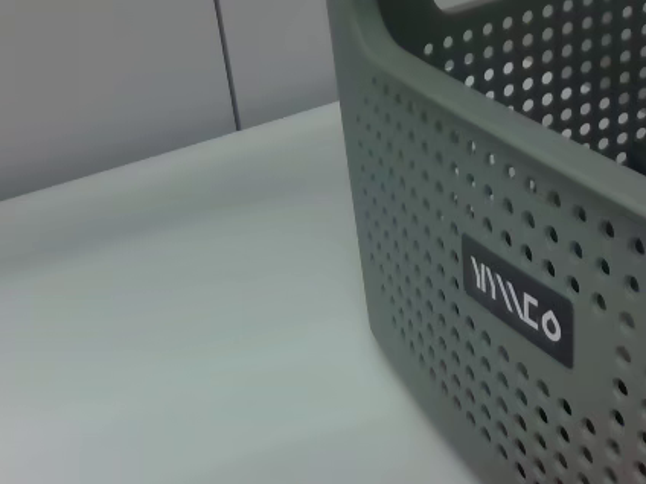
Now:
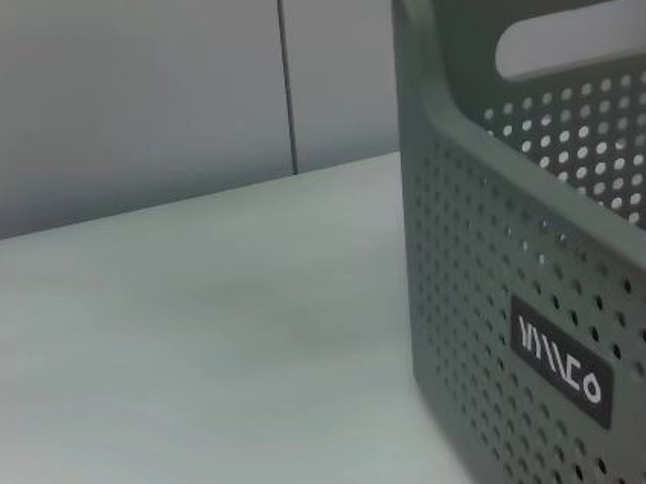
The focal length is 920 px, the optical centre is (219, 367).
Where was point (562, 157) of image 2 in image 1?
[508, 90]
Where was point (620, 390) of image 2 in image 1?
[581, 326]
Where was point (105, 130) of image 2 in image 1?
[36, 97]
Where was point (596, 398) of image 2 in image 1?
[556, 336]
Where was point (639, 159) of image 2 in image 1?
[586, 87]
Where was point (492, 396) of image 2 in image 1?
[450, 343]
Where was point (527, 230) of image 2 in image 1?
[474, 164]
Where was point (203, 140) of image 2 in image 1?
[139, 102]
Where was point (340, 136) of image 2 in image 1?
[281, 88]
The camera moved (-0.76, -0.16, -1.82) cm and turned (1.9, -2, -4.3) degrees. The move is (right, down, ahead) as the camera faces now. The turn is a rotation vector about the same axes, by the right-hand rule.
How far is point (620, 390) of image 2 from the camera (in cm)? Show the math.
In image 1: (581, 326)
Lens distortion: small
With the camera's turn undone = (581, 326) rotated by (-1.9, 2, 4.3) degrees = (619, 385)
Disparity in y = 385 - 390 = -5 px, too small to triangulate
Estimated depth ≈ 25.6 cm
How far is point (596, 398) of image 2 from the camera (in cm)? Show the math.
In image 1: (556, 336)
Lens distortion: small
With the camera's turn undone = (556, 336) rotated by (-1.9, 2, 4.3) degrees = (593, 393)
Disparity in y = 393 - 398 = -5 px, too small to triangulate
Estimated depth ≈ 27.0 cm
